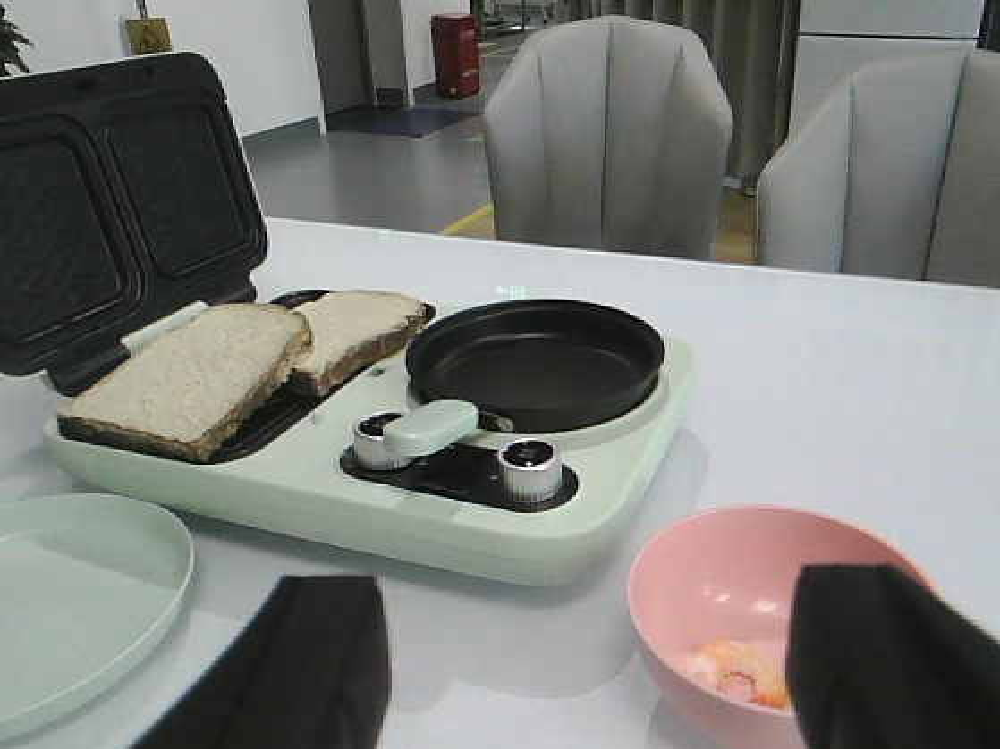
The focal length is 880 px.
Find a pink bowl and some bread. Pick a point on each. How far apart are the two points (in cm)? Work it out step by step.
Pink bowl: pixel (712, 576), depth ≈ 42.5 cm
Bread: pixel (185, 392), depth ≈ 51.5 cm
Difference across the image ≈ 30.6 cm
Depth difference = 51.5 - 42.5 = 9.0 cm
Total distance = √(difference across the image² + depth difference²) = √(30.6² + 9.0²) = 31.9 cm
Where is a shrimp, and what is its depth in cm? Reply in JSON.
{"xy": [728, 669], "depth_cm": 39.7}
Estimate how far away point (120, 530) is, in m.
0.51
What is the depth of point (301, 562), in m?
0.49
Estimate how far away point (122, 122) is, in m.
0.58
